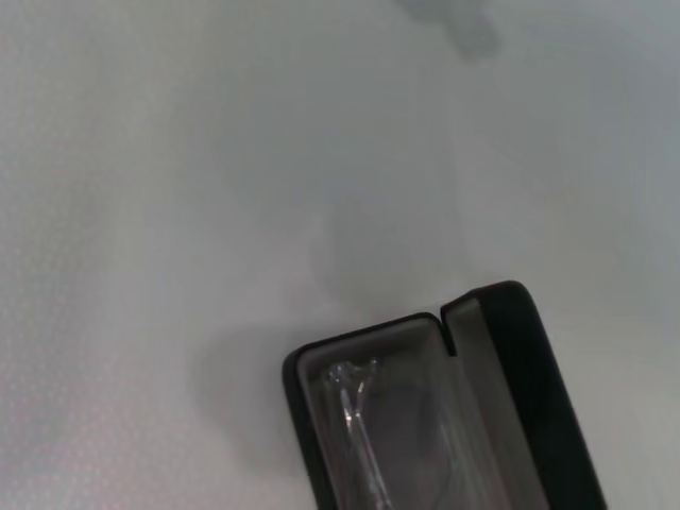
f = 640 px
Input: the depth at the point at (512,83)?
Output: 313 millimeters.
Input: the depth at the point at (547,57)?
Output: 330 millimeters.
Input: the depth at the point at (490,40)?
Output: 314 millimeters.
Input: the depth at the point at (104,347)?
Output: 199 millimeters.
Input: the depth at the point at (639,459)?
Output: 284 millimeters.
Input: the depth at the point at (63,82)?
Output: 216 millimeters.
